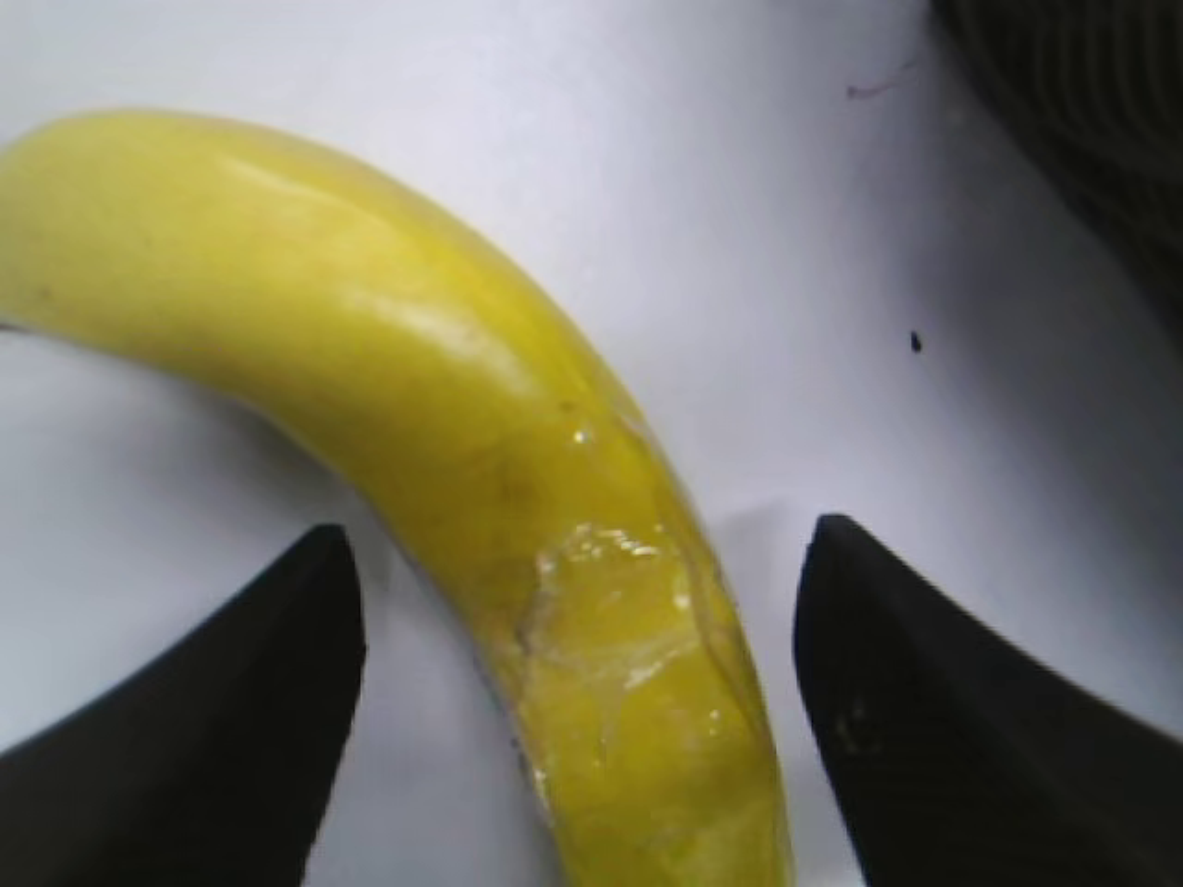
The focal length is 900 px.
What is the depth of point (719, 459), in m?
0.13
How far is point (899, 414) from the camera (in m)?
0.13
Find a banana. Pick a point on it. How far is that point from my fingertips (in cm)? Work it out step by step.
Where the fingertips would meet: at (586, 599), depth ≈ 12.1 cm
Banana: at (444, 427), depth ≈ 10.0 cm
Ahead = object depth - fingertip depth = 10.0 - 12.1 = -2.1 cm
Right of the fingertips ≈ -1.5 cm
Down from the fingertips ≈ -2.3 cm
Distance = sqrt(ahead^2 + right^2 + down^2) = sqrt((-2.1)^2 + (-1.5)^2 + (-2.3)^2) = 3.5 cm
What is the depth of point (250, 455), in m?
0.12
